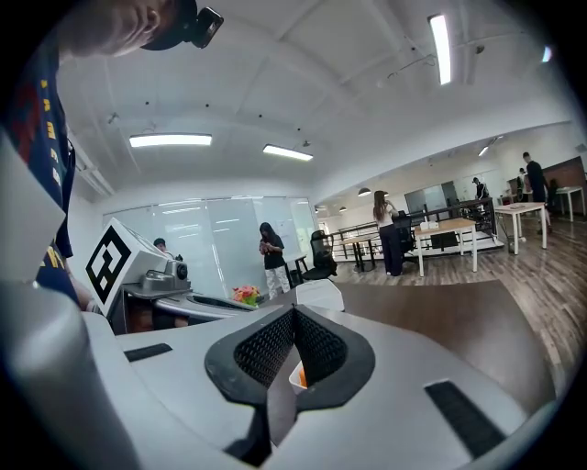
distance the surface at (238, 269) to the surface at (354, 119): 4.32 m
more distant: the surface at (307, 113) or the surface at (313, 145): the surface at (313, 145)
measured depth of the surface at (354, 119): 2.54 m
